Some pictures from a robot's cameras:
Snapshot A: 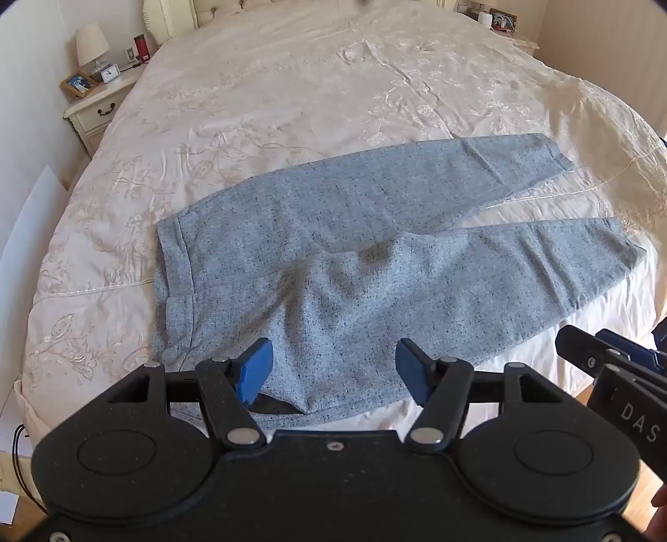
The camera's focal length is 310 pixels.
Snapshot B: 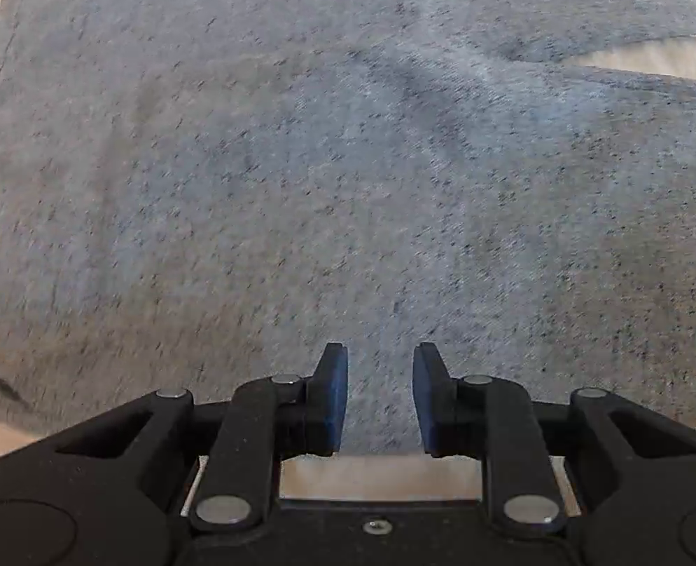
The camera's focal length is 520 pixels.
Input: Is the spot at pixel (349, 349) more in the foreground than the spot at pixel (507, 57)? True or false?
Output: True
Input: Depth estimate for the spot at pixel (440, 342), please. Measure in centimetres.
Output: 21.0
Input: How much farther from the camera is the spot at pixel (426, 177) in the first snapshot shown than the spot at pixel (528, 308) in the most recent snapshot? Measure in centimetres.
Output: 27.5
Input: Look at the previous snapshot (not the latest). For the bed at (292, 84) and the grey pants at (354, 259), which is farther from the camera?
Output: bed
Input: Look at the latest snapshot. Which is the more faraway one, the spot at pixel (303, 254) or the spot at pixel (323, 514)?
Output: spot at pixel (303, 254)
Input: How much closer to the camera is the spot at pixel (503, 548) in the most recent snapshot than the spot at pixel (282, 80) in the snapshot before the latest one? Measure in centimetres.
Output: 66.4
